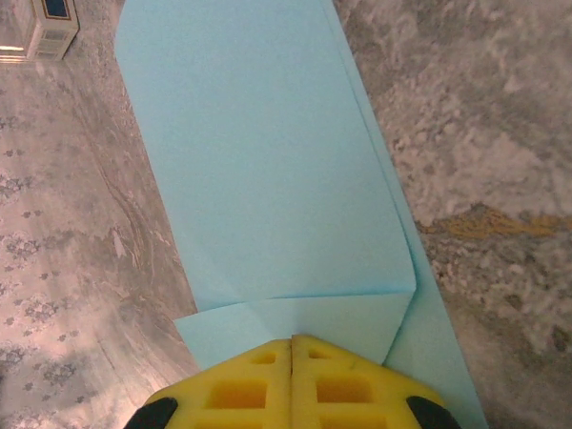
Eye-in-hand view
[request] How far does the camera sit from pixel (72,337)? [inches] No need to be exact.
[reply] Roughly 27in from the viewpoint.
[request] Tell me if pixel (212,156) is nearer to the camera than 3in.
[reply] No.
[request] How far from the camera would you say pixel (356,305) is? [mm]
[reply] About 76mm.
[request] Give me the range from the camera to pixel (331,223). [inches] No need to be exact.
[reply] Roughly 3in from the viewpoint.
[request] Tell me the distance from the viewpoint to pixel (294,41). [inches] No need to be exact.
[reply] Pixel (294,41) sits about 3in away.
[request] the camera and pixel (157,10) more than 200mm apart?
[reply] No.
